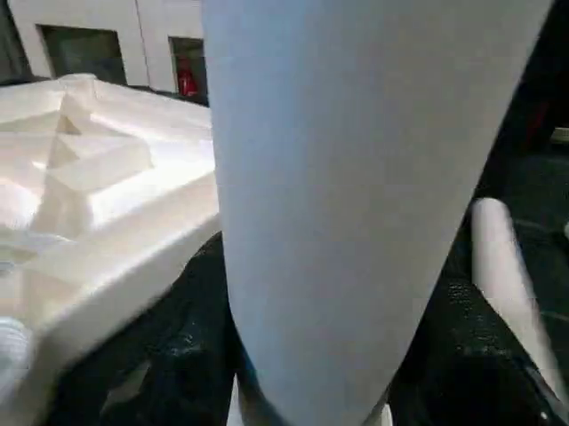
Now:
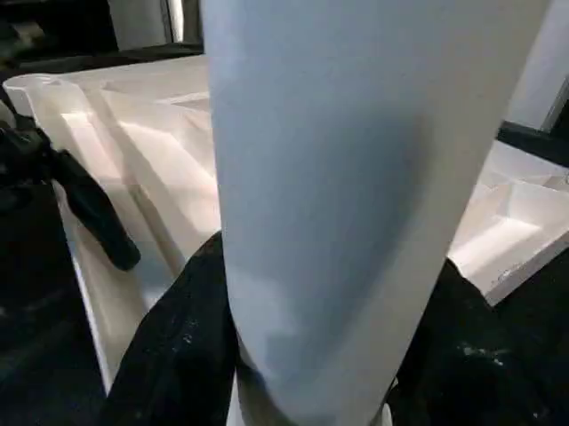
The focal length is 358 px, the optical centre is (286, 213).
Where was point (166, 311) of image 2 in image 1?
on the gripper
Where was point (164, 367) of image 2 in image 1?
on the gripper
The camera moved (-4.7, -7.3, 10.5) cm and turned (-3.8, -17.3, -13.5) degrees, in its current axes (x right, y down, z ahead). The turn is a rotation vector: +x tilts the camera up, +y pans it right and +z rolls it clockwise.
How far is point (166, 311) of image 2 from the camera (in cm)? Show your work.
Same point in image 1: it moves with the camera, so can't triangulate
Depth: about 7.0 cm
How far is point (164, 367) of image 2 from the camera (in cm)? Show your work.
Same point in image 1: it moves with the camera, so can't triangulate
Depth: about 5.9 cm
